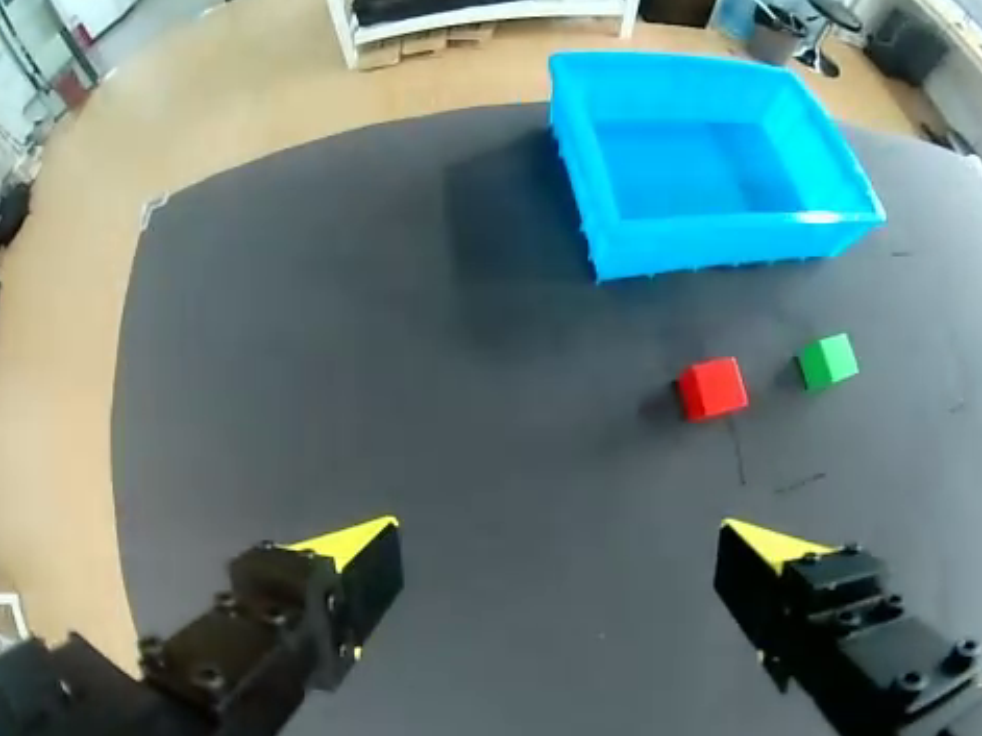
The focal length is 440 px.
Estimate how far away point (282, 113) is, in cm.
119.5
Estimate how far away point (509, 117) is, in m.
0.329
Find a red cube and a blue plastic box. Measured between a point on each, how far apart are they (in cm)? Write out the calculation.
Red cube: at (712, 386), depth ≈ 24.4 cm
Blue plastic box: at (701, 159), depth ≈ 32.4 cm
Offset in the image plane ≈ 18.7 cm
Depth offset = 32.4 − 24.4 = 8.0 cm
Straight-line distance = √(offset in the image plane² + depth offset²) = √(18.7² + 8.0²) = 20.3 cm
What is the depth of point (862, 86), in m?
1.554
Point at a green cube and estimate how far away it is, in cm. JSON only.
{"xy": [826, 361], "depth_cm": 25.5}
